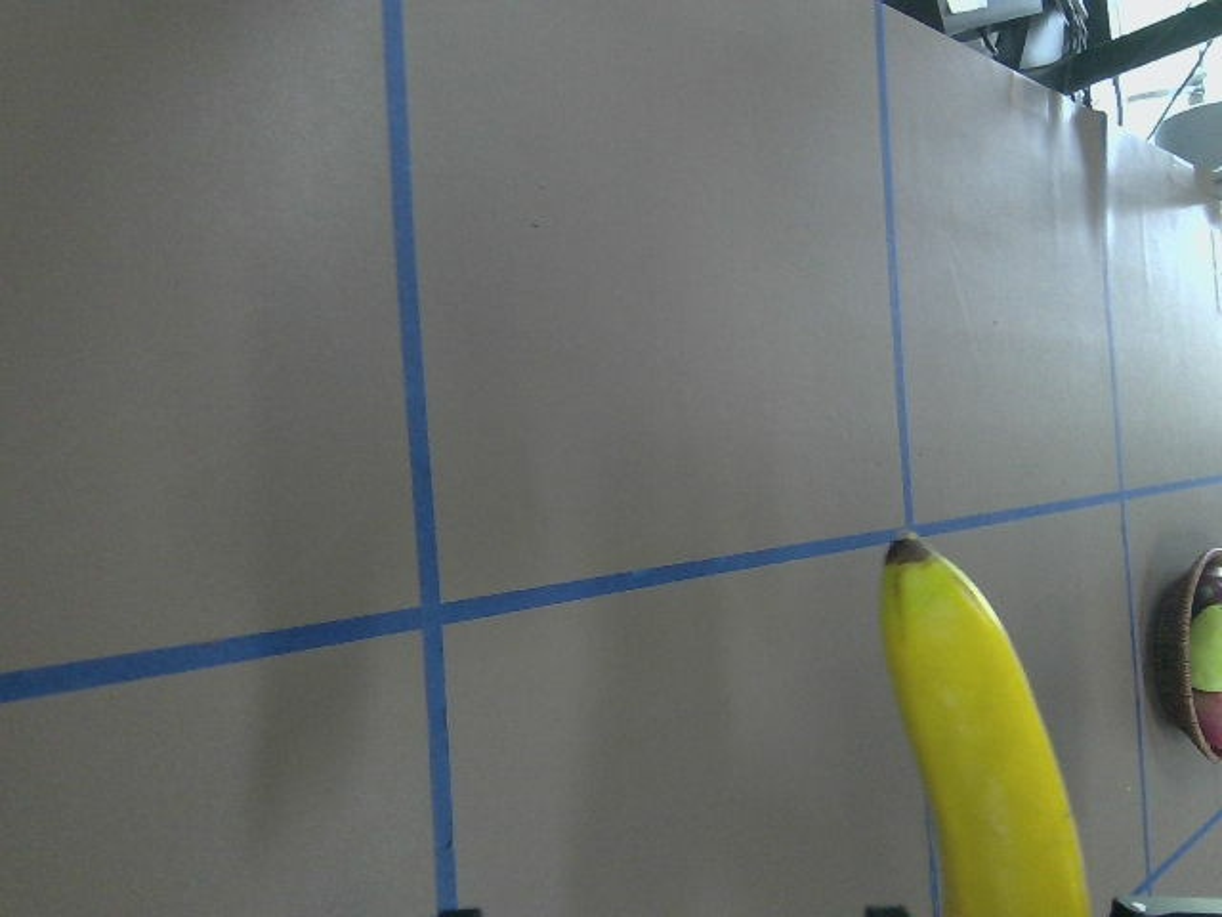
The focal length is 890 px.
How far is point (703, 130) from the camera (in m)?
0.529
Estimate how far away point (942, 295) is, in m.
0.697
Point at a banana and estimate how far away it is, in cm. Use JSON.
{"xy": [990, 774], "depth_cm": 25.8}
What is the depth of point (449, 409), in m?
0.409
